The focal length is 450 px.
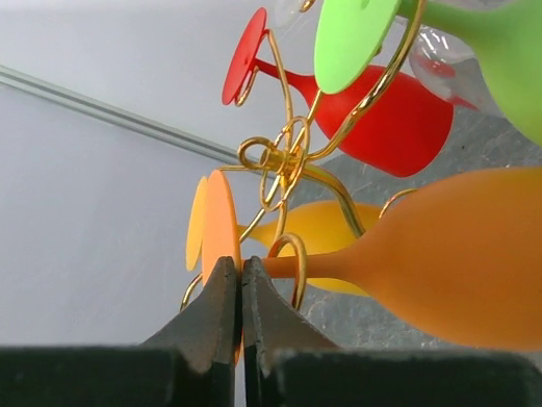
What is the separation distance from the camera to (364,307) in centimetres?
67.1

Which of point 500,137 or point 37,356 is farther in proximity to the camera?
point 500,137

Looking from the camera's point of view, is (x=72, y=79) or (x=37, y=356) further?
(x=72, y=79)

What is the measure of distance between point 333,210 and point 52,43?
0.636 meters

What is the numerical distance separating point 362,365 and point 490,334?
14.6cm

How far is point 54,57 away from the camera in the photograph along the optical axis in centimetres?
79.1

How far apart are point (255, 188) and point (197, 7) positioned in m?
0.540

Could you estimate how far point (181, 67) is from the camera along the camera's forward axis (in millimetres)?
746

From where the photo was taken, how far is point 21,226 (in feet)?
2.783

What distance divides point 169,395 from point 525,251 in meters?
0.150

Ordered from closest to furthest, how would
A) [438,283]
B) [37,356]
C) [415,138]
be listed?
[37,356] < [438,283] < [415,138]

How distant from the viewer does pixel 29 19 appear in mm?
693

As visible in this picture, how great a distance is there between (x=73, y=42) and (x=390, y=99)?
0.599 m

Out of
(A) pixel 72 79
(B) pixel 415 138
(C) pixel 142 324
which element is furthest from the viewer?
(C) pixel 142 324

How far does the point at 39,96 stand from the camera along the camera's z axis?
0.888 meters

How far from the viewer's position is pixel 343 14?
0.586 feet

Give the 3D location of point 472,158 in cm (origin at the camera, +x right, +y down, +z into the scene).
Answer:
(24.8, -5.5, 56.9)

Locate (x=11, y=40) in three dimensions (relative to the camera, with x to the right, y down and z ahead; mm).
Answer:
(-453, -286, 762)

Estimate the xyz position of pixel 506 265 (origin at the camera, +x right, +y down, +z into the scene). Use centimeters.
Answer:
(7.7, 2.1, 15.1)

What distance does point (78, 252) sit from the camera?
88.7cm

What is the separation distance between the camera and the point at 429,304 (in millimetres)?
152

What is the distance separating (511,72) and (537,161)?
1.138 feet
